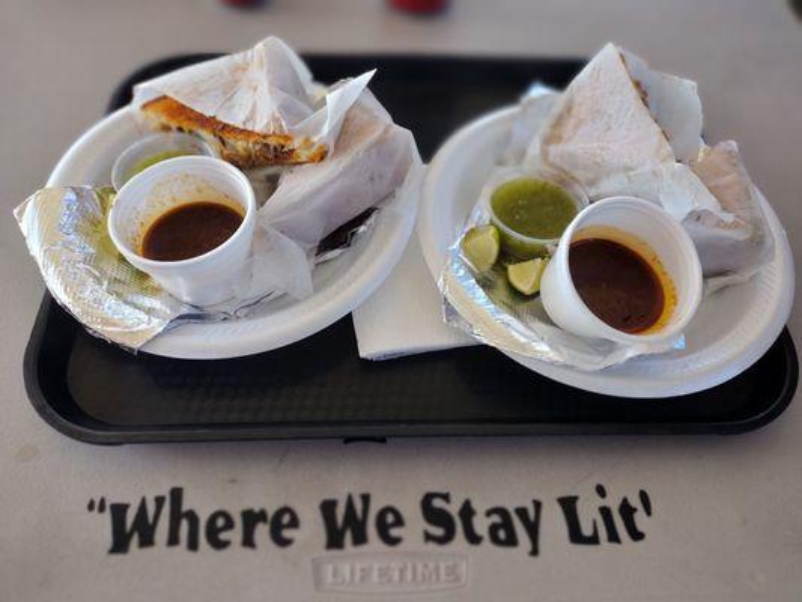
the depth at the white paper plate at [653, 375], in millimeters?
about 441 mm
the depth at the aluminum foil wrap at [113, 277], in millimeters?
about 449 mm
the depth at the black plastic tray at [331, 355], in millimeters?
about 463 mm
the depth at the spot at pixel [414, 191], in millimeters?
about 486 mm
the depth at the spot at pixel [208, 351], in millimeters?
about 433 mm
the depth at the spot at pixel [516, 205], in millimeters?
about 495 mm
